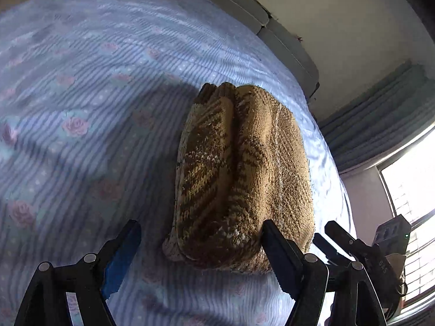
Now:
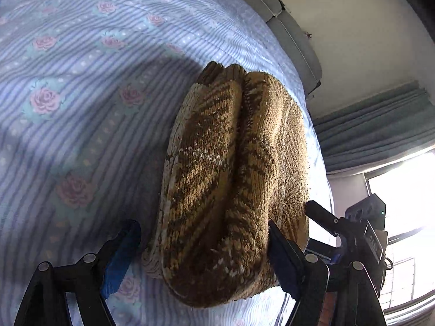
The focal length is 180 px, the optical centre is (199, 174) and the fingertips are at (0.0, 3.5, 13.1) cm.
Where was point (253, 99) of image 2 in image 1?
[242, 109]
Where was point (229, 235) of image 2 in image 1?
[228, 213]
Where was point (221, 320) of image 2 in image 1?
[241, 311]
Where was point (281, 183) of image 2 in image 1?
[277, 174]
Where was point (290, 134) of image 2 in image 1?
[282, 134]
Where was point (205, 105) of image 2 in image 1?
[202, 120]
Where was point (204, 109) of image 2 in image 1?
[202, 123]
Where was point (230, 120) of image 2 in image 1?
[223, 128]
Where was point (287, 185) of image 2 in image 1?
[284, 177]
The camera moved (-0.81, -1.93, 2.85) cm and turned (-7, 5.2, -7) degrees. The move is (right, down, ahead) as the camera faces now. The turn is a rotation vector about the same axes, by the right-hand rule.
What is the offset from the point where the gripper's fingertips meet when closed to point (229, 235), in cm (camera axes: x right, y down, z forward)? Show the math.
In image 1: (228, 213)
Lens distortion: small
With the camera's turn undone = (228, 213) rotated by (7, -5.2, 7) degrees = (208, 192)
Shift in y = 192 − 235 = -43 px
Pixels from centre = 192 − 174 = 18 px
Depth = (focal length × move down − pixels from centre × move ahead) / shift = (180 × (-1.93) − 18 × 2.85) / (-43) = (-347.4 − 51.3) / (-43) = -398.7 / (-43) = 9.3 cm
Right of the camera ≈ 1.6 cm
Down from the camera ≈ 3.3 cm
From the fingertips = (right, down, depth) − fingertips = (1.6, 3.3, 9.3) − (0.0, 3.5, 13.1) = (1.6, -0.2, -3.8) cm
If I closed now, would that point be between the fingertips? maybe
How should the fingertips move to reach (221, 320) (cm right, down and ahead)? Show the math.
In image 1: (241, 311)
Lens distortion: too large to triangulate
Depth by eye ≈ 13.6 cm
Right of the camera ≈ 2.2 cm
Down from the camera ≈ 14.8 cm
From the fingertips = (right, down, depth) − fingertips = (2.2, 14.8, 13.6) − (0.0, 3.5, 13.1) = (2.2, 11.3, 0.5) cm
If I closed now, would that point be between the fingertips? no
